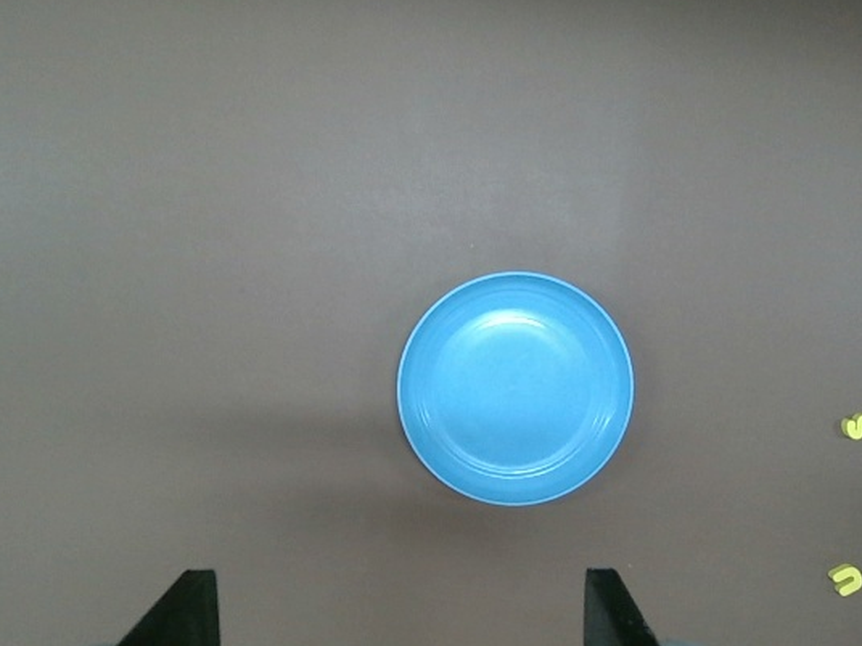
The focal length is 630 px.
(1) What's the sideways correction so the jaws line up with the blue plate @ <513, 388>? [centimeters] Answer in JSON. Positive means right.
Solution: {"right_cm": 7.1}
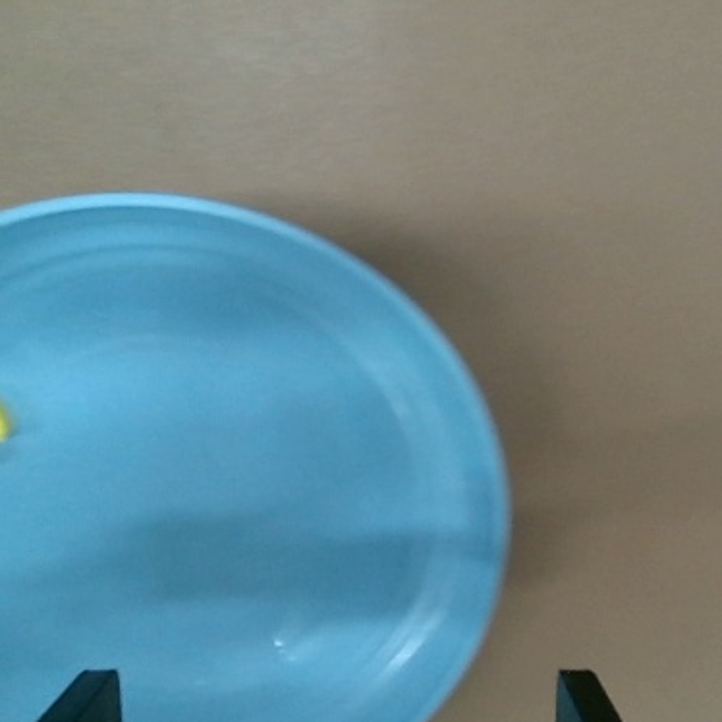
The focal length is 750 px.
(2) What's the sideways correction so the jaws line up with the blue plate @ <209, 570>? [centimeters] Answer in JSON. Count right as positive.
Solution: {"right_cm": -4.5}
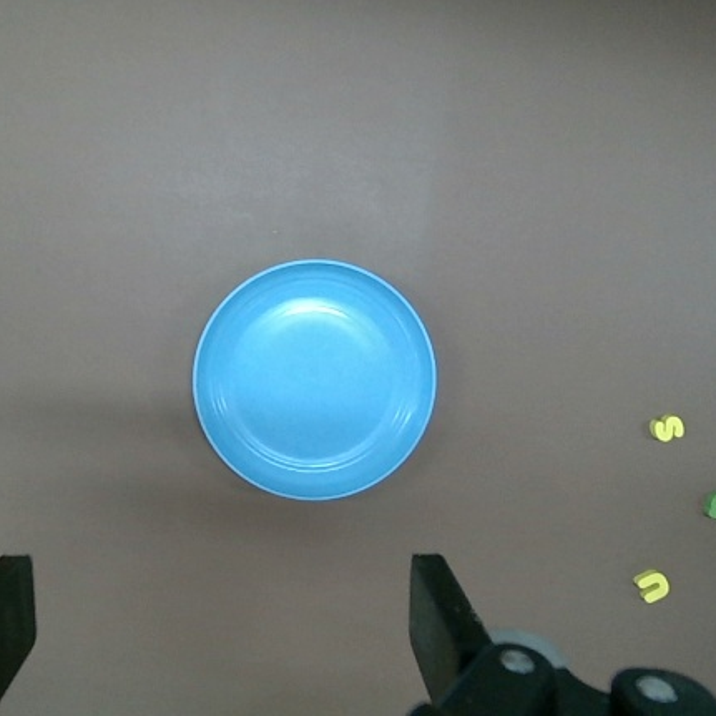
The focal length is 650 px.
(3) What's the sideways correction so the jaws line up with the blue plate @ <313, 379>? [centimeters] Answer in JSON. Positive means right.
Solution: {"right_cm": 5.0}
